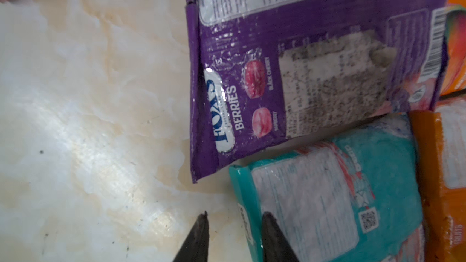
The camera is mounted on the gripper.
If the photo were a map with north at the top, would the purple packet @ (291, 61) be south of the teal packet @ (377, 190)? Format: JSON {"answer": "no"}
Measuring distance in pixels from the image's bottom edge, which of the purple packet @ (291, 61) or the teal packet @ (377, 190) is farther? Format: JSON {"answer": "the purple packet"}
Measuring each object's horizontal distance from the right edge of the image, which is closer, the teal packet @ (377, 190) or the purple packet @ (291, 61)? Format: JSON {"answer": "the teal packet"}
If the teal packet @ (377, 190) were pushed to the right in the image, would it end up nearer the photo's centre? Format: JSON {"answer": "no"}
